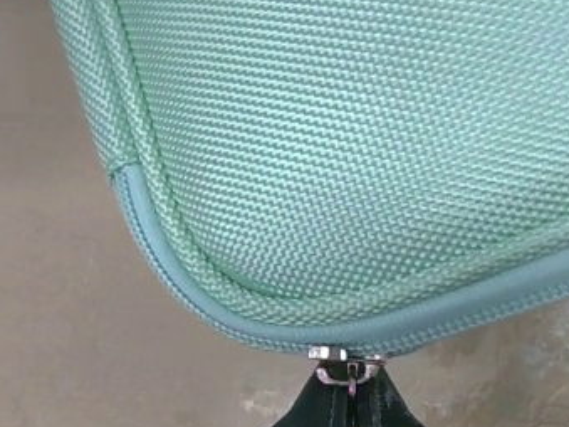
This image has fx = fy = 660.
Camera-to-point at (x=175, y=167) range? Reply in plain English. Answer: 0.133 meters from the camera.
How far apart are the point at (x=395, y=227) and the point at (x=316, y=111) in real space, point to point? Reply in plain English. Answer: approx 0.025 meters
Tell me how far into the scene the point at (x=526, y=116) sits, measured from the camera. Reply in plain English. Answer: Its depth is about 0.109 meters.
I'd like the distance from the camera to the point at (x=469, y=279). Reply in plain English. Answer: 0.108 meters from the camera.
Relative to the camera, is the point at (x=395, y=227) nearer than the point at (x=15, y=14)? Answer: Yes.
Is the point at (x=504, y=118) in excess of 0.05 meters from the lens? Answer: Yes.
